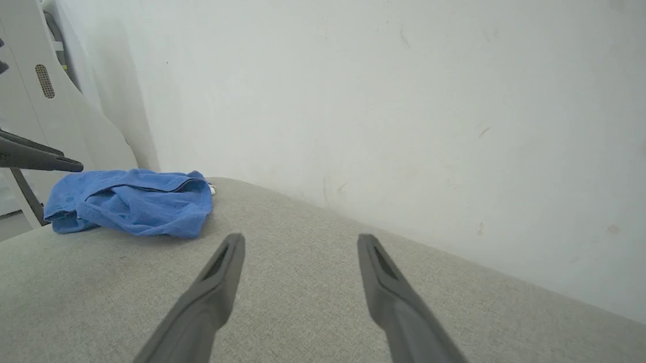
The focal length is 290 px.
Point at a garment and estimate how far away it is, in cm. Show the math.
Position in the image: (132, 202)
Edges: (48, 199), (211, 205)
Span in pixels = √((211 − 48)² + (205 − 199)²) = 163 px
Actual span ≈ 20.7 cm
Depth = focal length × actual span / span in pixels = 290 × 20.7 / 163 = 36.8 cm
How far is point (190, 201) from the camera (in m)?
0.408
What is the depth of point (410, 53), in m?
0.361
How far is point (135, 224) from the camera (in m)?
0.328
